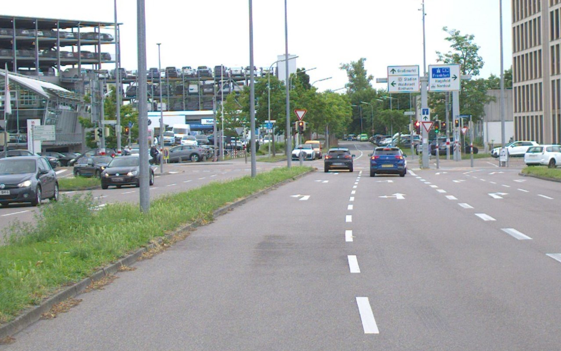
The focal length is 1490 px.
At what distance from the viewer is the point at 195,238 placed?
23854 mm

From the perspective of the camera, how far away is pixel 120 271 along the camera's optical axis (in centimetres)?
1760

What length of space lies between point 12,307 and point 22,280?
1.48 m

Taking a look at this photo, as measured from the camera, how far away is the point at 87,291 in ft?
50.2

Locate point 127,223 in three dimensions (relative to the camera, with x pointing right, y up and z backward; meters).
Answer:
(-2.40, -0.74, -23.49)

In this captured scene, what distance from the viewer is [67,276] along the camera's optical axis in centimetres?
1526

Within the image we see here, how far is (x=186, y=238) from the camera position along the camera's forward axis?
23816mm

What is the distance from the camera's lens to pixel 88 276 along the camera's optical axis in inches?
625

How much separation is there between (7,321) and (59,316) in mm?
1633

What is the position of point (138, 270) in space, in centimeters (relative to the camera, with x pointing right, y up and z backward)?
(-170, -113, -1796)

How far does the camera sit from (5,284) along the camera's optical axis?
12824 mm

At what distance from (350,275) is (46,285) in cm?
450

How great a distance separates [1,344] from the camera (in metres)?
11.2

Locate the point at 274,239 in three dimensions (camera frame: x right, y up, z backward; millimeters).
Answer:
(-103, -1009, -23796)

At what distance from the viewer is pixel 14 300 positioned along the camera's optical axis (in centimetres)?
1263
